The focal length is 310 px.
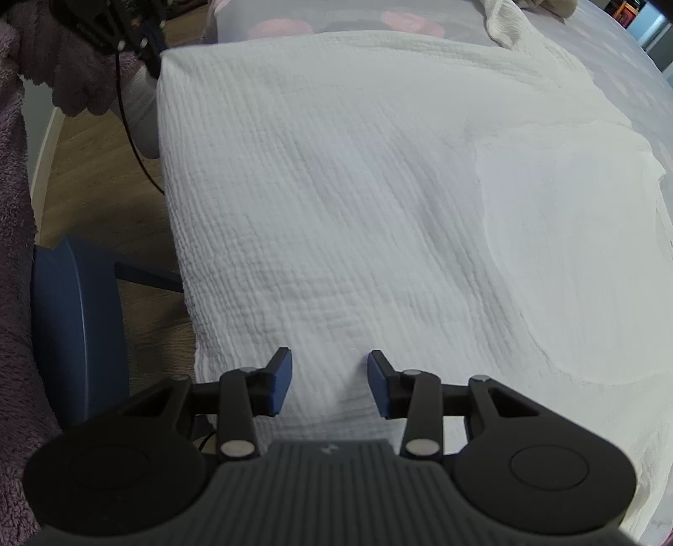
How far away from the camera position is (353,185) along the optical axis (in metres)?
0.171

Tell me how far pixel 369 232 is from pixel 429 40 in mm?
207

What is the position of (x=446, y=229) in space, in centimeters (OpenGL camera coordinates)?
(6.3, 3.2, -16.7)

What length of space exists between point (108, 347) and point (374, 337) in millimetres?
221

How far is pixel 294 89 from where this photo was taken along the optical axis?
18.5 centimetres

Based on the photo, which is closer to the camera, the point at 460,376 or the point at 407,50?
the point at 460,376

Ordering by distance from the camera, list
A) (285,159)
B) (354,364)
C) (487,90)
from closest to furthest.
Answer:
1. (354,364)
2. (285,159)
3. (487,90)

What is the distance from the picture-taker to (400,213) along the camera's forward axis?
16.8 cm

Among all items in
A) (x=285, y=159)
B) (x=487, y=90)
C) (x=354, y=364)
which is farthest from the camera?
(x=487, y=90)

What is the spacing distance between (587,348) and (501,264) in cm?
9.4

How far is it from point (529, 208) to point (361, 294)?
130mm

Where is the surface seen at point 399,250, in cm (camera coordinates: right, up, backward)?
(3.5, 1.9, -16.4)

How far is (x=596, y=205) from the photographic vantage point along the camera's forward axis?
18.9 centimetres

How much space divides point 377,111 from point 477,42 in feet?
0.591

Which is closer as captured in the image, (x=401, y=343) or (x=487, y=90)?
(x=401, y=343)

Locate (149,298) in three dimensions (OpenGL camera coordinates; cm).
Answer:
(-41.2, -2.4, -64.3)

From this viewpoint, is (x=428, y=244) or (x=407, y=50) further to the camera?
(x=407, y=50)

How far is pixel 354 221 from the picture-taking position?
6.57 inches

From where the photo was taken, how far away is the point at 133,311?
0.635 meters

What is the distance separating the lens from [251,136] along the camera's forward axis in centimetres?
17.7

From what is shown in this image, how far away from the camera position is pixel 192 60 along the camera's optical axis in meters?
0.182

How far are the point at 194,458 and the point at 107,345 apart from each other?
236 millimetres

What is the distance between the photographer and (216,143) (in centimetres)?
17.5
